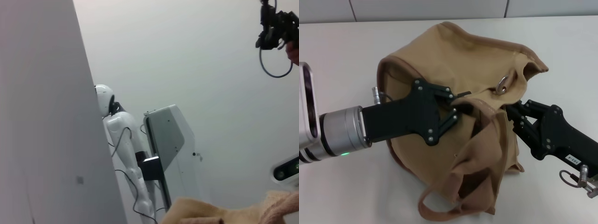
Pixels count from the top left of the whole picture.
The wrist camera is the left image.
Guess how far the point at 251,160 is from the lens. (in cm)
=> That's 252.1 cm.
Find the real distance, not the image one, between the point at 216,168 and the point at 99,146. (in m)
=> roughly 1.615 m
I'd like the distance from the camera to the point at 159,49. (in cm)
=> Maybe 270.8 cm.
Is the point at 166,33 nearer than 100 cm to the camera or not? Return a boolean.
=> False
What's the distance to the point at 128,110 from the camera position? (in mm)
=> I'd estimate 2762 mm.
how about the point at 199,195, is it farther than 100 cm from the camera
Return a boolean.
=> True
